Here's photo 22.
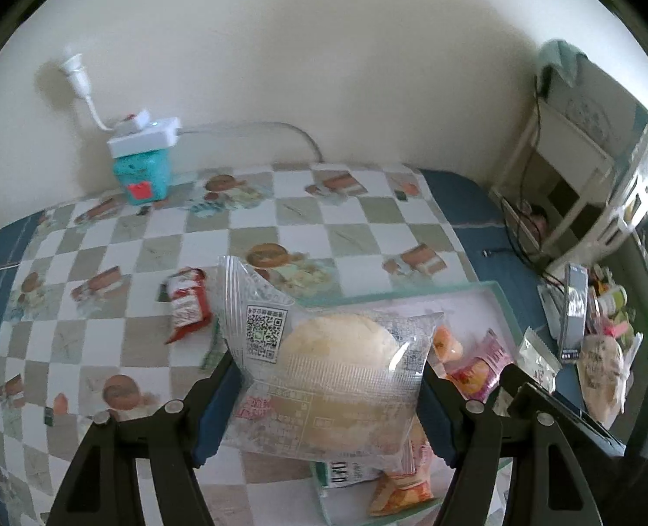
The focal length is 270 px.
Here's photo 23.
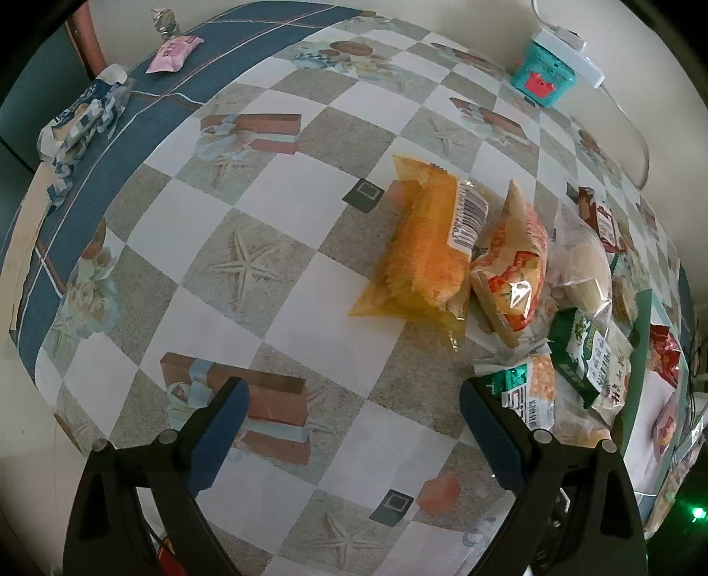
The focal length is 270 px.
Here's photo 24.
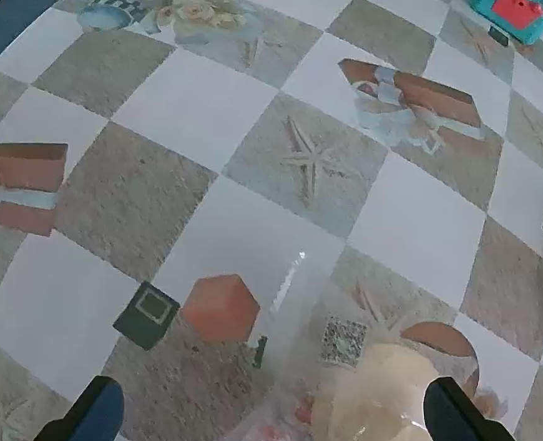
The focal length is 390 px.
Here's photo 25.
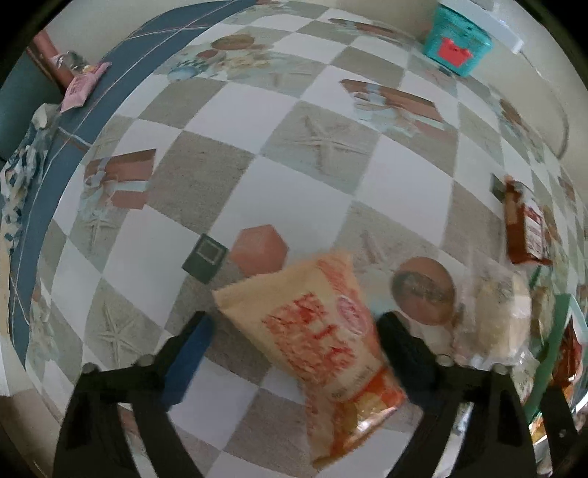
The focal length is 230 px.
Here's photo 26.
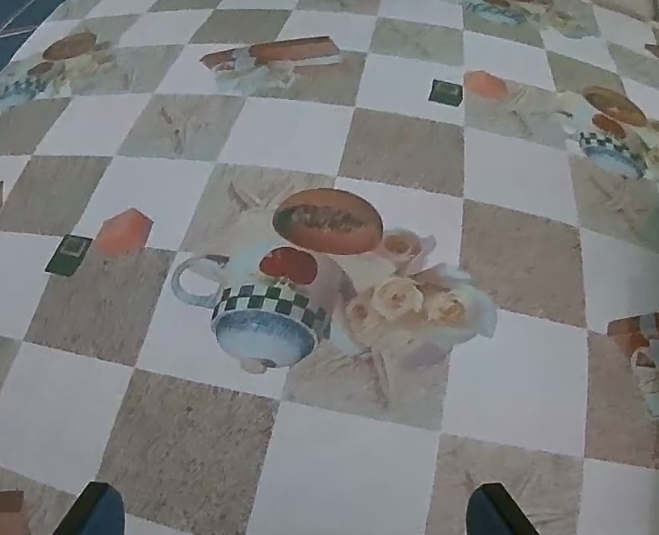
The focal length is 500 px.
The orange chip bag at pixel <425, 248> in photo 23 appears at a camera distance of 12.1 cm.
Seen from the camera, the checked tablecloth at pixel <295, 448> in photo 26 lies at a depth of 18.4 cm.
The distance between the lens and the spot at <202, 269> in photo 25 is 12.1 cm.
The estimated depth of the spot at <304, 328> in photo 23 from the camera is 15.1 cm.
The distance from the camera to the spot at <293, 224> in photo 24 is 17.4 cm.
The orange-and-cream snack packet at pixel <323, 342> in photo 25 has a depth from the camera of 7.2 cm.
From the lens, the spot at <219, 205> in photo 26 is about 25.1 cm away.
